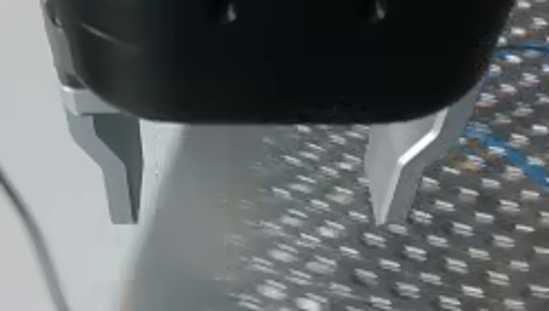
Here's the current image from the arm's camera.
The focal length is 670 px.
is the surface at (38, 98) closer than 0.91 m to the camera Answer: Yes.
Quick check: how far is the surface at (272, 227) from the surface at (427, 201) in meters? No need to be exact. Answer: 0.08 m.
the depth at the surface at (207, 241) in meters? No need to be exact. Answer: 0.35 m.
Along the viewing direction, how far away is the surface at (272, 227) in meters? No need to be exact. Answer: 0.35 m.
